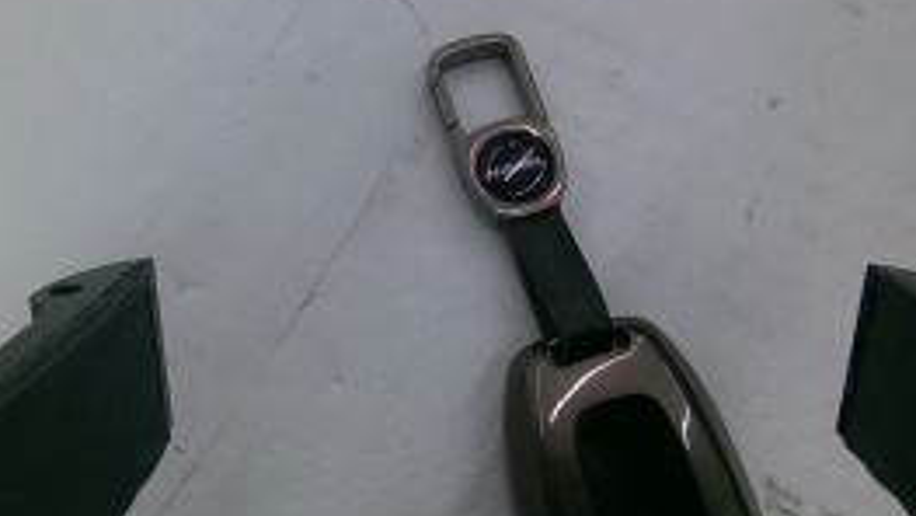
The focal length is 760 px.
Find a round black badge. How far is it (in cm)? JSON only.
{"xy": [513, 158], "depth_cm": 15.1}
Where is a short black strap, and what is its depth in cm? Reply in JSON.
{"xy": [565, 294], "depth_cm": 14.1}
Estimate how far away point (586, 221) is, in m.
0.157
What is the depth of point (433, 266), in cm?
15.4
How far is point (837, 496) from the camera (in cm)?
14.4
